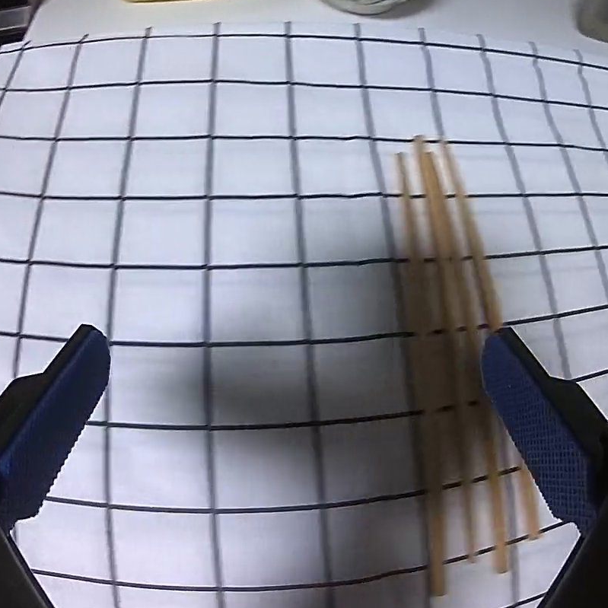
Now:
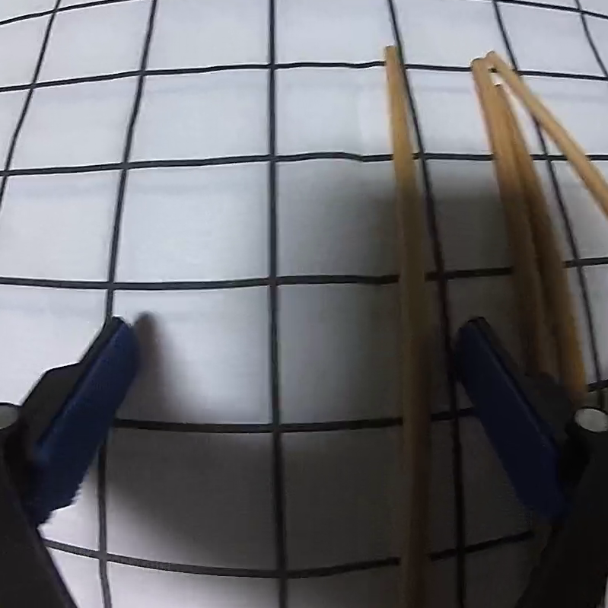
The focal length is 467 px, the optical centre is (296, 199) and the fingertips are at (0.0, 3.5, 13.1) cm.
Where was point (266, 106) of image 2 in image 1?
[290, 163]
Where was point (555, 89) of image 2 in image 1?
[468, 152]
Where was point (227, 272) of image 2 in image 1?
[269, 272]
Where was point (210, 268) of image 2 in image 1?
[260, 263]
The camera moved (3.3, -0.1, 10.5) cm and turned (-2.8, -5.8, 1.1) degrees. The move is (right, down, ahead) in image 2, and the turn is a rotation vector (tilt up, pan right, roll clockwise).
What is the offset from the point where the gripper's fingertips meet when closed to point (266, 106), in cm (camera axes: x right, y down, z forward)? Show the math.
Same point in image 1: (290, 163)
Lens distortion: small
With the camera's turn undone = (290, 163) rotated by (2.8, 5.8, -1.1) degrees = (337, 139)
Disparity in x = 337 − 266 = 71 px
Pixels from centre = 337 − 296 = 41 px
Depth = (focal length × move right − pixels from centre × move ahead) / disparity = (467 × 3.3 − 41 × 10.5) / 71 = (1541.1 − 430.5) / 71 = 1110.6 / 71 = 15.6 cm
Right of the camera = (x − centre x) × depth / focal length = (266 − 296) × 15.6 / 467 = -1.0 cm
Down from the camera = (y − centre y) × depth / focal length = (106 − 199) × 15.6 / 467 = -3.1 cm
Offset = (right, down, depth) − fingertips = (-1.0, -3.1, 15.6) − (0.0, 3.5, 13.1) = (-1.0, -6.6, 2.5) cm
Is that point where the fingertips would close? no
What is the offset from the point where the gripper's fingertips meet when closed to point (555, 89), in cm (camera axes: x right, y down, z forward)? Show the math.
Same point in image 1: (468, 152)
Lens distortion: too large to triangulate
Estimated depth ≈ 15.8 cm
Right of the camera ≈ 10.1 cm
Down from the camera ≈ -4.3 cm
Offset = (right, down, depth) − fingertips = (10.1, -4.3, 15.8) − (0.0, 3.5, 13.1) = (10.1, -7.8, 2.7) cm
Is that point where the fingertips would close? no
